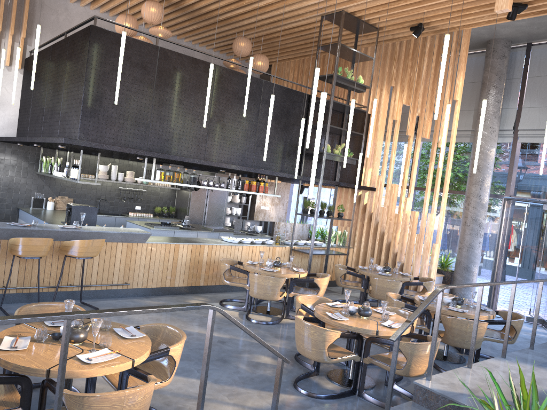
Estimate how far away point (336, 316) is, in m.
5.173
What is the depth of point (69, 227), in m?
6.933
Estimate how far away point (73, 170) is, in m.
8.928
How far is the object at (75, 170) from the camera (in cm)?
888.2
